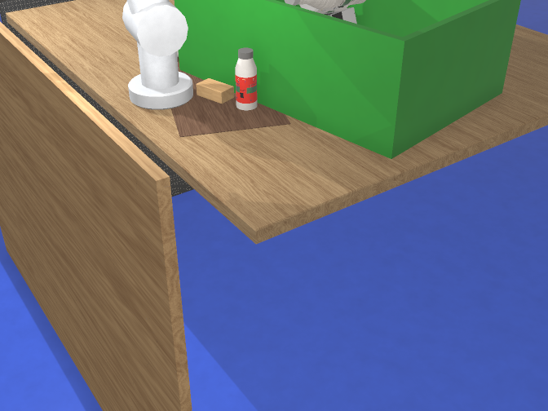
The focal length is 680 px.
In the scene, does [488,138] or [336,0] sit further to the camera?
[336,0]

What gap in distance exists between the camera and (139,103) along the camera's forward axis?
1401 millimetres

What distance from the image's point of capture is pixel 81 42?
5.675 feet

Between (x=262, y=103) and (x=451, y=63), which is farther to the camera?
(x=262, y=103)

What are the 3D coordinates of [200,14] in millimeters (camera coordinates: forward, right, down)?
(1446, -157, -406)

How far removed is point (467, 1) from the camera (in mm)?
1426

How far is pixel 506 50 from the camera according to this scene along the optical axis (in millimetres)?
1400

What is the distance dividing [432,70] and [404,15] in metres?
0.385

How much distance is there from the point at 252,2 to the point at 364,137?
0.347 metres

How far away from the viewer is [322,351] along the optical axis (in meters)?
1.920

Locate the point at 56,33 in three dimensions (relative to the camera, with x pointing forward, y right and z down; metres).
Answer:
(1.785, -0.572, -0.452)

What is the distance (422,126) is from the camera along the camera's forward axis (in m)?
1.269

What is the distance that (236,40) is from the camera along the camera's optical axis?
1399mm

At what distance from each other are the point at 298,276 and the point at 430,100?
1.057m

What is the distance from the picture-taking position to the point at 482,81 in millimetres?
1378

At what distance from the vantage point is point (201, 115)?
4.525 feet

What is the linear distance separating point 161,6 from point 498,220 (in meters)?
1.610

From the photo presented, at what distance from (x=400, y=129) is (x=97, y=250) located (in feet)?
1.956

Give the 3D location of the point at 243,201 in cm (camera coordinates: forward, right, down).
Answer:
(111.5, -5.0, -0.6)

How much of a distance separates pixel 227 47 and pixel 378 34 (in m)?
0.400

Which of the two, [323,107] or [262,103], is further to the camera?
[262,103]

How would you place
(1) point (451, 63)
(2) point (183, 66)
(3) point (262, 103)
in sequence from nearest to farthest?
(1) point (451, 63) → (3) point (262, 103) → (2) point (183, 66)

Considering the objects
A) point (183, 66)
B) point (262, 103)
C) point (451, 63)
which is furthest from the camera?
point (183, 66)
